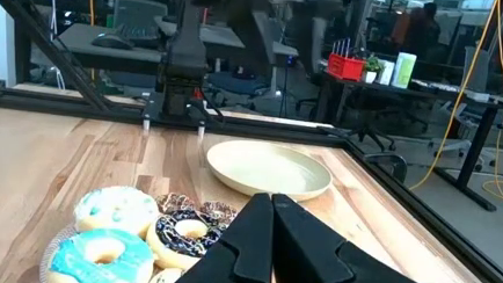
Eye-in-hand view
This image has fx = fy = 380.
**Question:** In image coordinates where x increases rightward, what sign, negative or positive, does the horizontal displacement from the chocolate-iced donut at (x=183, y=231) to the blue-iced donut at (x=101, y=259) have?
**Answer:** negative

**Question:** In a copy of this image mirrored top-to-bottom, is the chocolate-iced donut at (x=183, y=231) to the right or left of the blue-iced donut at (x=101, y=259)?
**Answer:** right

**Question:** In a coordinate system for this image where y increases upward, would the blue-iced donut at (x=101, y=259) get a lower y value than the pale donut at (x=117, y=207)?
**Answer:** yes

